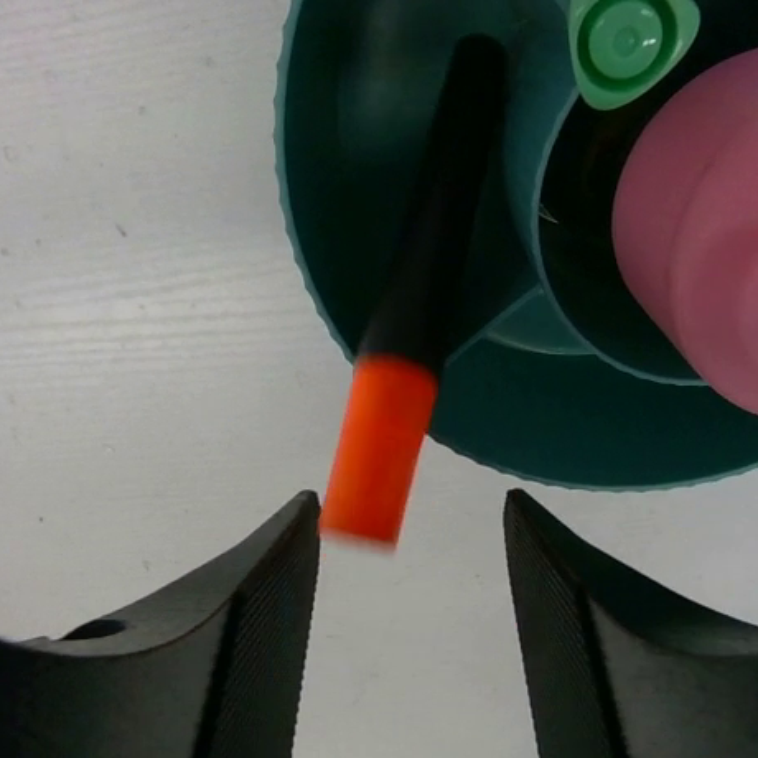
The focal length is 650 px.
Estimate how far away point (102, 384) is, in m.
0.251
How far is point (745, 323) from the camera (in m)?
0.071
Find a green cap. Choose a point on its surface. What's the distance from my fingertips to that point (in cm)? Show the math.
Where the fingertips would meet: pixel (412, 483), depth ≈ 14.9 cm
Green cap: pixel (626, 42), depth ≈ 6.6 cm
Ahead = object depth - fingertip depth = 6.6 - 14.9 = -8.3 cm
Right of the fingertips ≈ 2.3 cm
Down from the fingertips ≈ -5.5 cm
Total distance = √(ahead² + right² + down²) = √((-8.3)² + 2.3² + (-5.5)²) = 10.2 cm
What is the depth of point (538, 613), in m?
0.106
